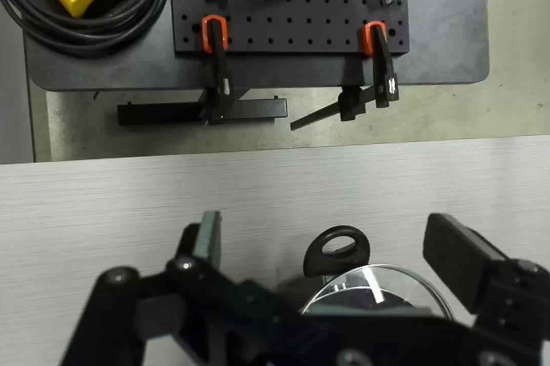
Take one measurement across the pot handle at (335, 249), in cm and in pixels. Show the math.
Physical size ≈ 6.3 cm
Opposite edges: (333, 226), (338, 275)
Size in pixels = sqrt((338 - 333)^2 + (275 - 226)^2) = 49 px
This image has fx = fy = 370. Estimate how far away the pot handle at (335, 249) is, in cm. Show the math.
Depth = focal length * physical size / size in pixels = 370 * 6.3 / 49 = 47.6 cm
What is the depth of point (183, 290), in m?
0.106
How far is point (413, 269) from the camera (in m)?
0.580
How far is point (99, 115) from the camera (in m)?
1.332
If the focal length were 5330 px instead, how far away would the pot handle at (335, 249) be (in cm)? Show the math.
Depth = focal length * physical size / size in pixels = 5330 * 6.3 / 49 = 685.3 cm
